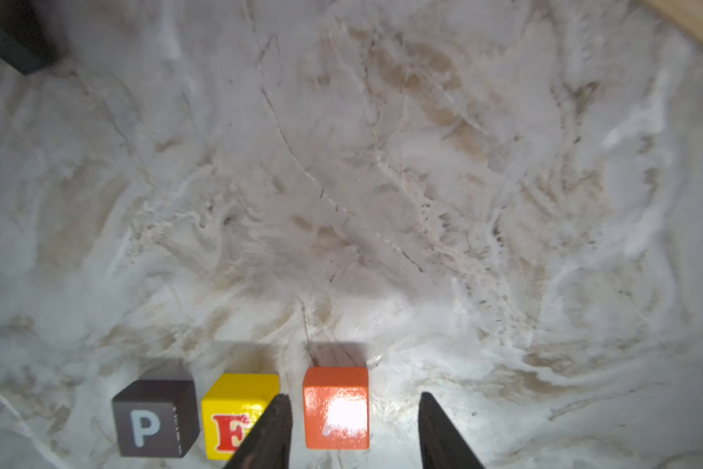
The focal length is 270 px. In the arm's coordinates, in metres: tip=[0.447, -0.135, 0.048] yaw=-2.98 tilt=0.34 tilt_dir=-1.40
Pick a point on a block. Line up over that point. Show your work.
Block: at (335, 386)
Spot straight below the gripper: (357, 354)
Offset right in the picture ≈ -0.010 m
Offset up in the picture ≈ -0.006 m
Picture right, in the arm's axes = (cos(yaw), sin(yaw)) = (cos(-2.98), sin(-2.98)) = (-0.987, -0.161)
Picture up, in the arm's axes = (-sin(yaw), cos(yaw)) = (0.161, -0.987)
Move = offset right × picture right + offset up × picture up = -0.010 × (-0.987, -0.161) + (-0.006) × (0.161, -0.987) = (0.009, 0.008) m
Goal = tip + move = (0.447, -0.135) + (0.009, 0.008) = (0.456, -0.127) m
Length of the move = √(0.009² + 0.008²) = 0.012 m
Already lined up (within 0.02 m)? 0.012 < 0.02, so yes
